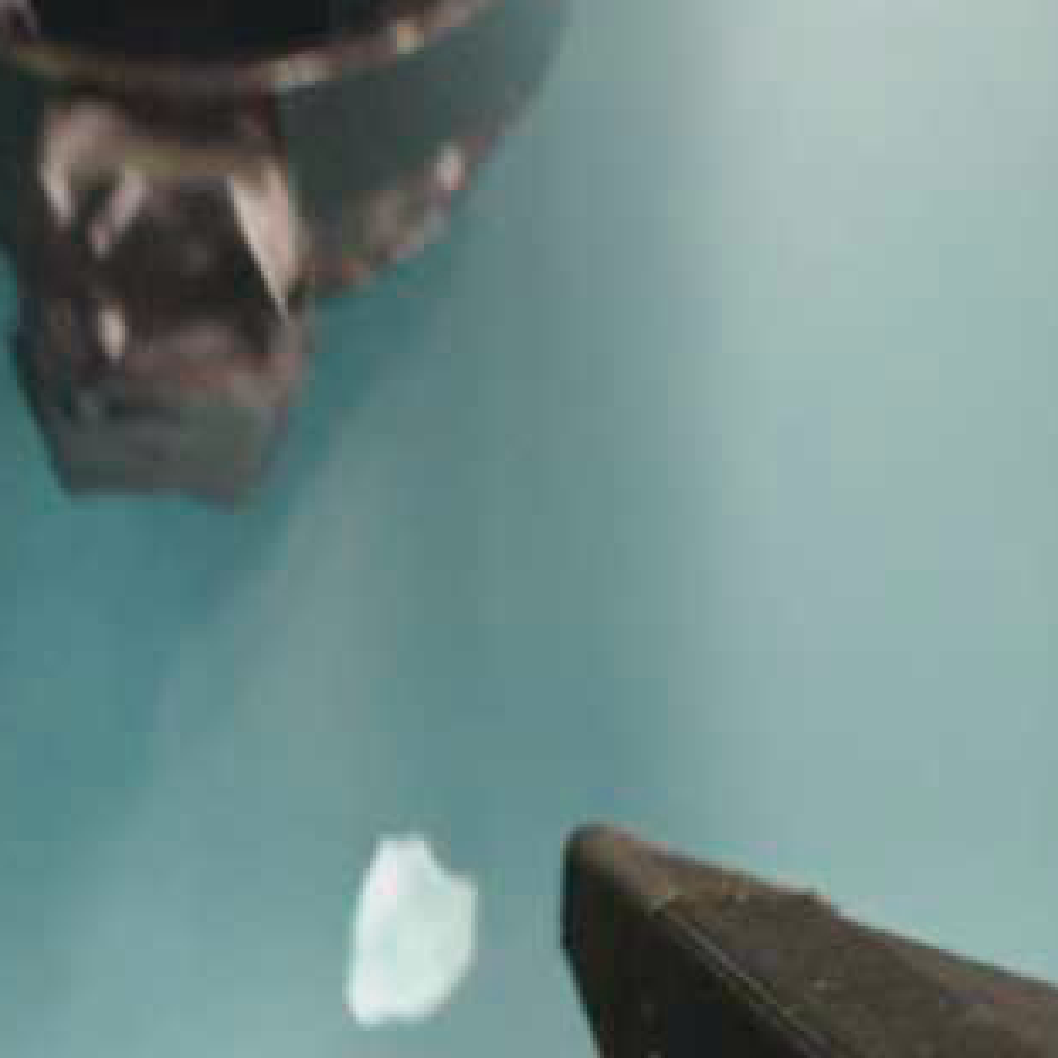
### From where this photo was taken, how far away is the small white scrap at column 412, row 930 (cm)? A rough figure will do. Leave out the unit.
21

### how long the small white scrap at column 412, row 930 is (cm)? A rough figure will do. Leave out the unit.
2

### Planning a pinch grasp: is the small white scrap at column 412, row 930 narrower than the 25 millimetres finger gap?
yes

